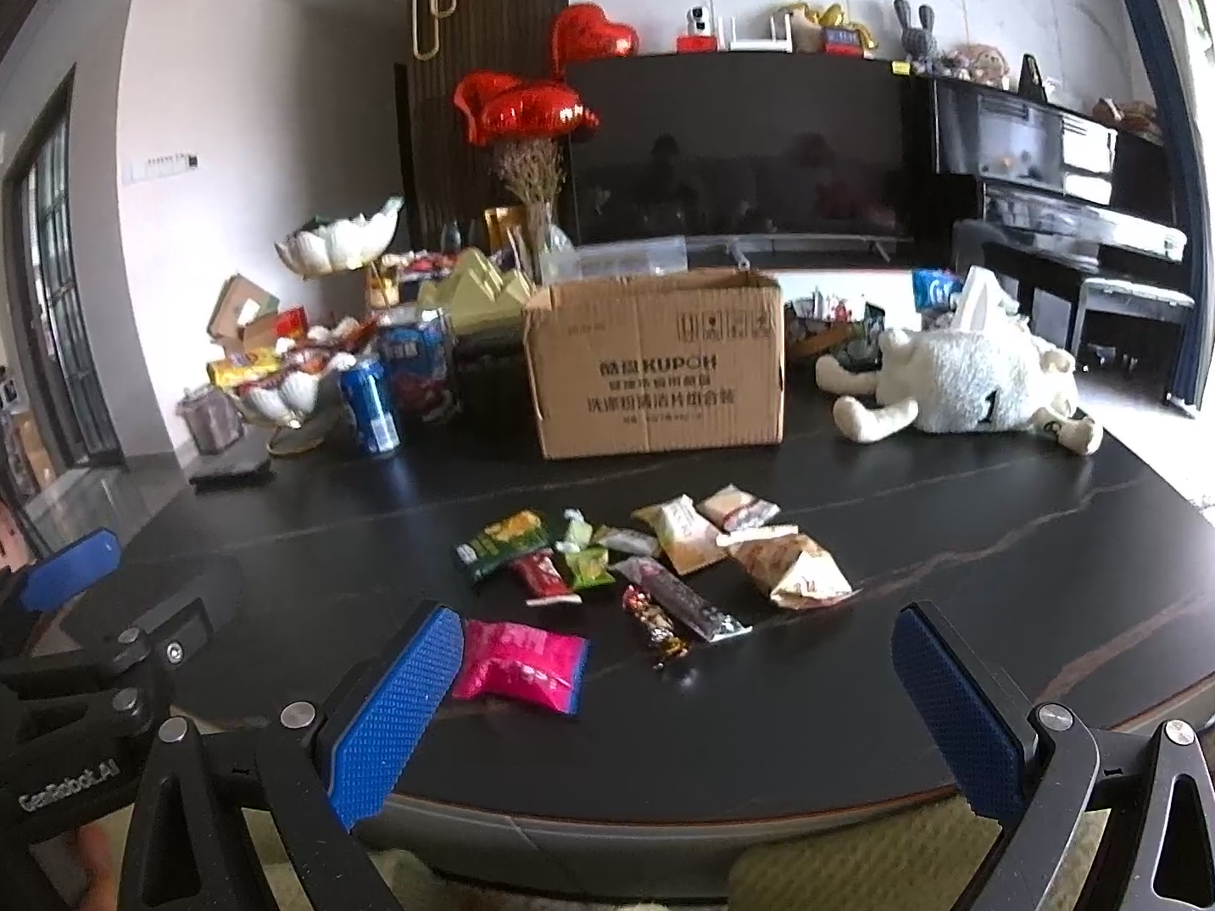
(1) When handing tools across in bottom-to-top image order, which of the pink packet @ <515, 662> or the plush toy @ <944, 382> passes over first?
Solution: The pink packet.
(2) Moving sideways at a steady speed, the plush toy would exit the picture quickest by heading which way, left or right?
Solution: Right.
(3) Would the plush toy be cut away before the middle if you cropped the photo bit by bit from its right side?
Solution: Yes.
